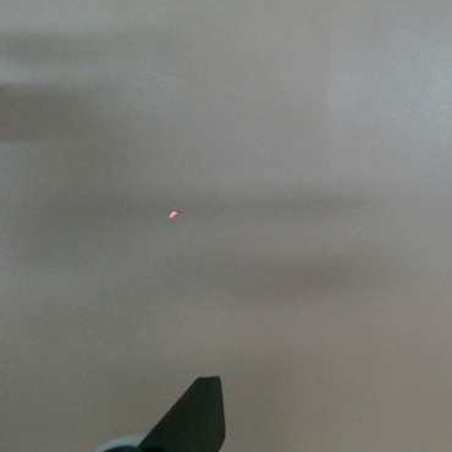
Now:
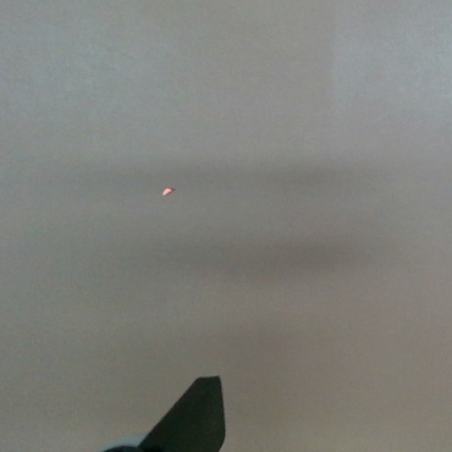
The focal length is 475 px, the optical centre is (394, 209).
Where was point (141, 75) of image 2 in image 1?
[149, 105]
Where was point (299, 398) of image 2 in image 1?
[298, 413]
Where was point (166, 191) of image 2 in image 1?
[173, 213]
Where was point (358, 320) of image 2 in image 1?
[354, 335]
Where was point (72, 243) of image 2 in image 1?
[82, 264]
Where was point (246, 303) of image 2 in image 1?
[247, 320]
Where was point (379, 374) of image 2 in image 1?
[375, 388]
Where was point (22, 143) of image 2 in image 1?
[37, 169]
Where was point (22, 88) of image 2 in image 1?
[39, 118]
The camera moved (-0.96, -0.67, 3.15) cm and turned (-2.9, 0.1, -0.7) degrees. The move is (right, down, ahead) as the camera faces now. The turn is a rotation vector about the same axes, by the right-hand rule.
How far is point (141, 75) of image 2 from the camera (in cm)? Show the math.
In image 1: (149, 105)
Lens distortion: small
With the camera's turn undone = (149, 105) rotated by (2.9, -0.1, 0.7) degrees = (146, 76)
Parallax in x = 146 − 141 = 5 px, too small to triangulate
Depth by eye ≈ 54.2 cm
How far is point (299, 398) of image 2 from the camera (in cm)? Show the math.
In image 1: (298, 413)
Lens distortion: small
With the camera's turn undone = (298, 413) rotated by (2.9, -0.1, 0.7) degrees = (297, 384)
Parallax in y = 384 − 398 = -14 px
Pixels from centre = 384 − 209 = 175 px
Depth = (focal length × move down − pixels from centre × move ahead) ÷ parallax = (475 × (-0.67) − 175 × 3.15) ÷ (-14) = (-318.25 − 551.25) ÷ (-14) = -869.5 ÷ (-14) = 62.1 cm
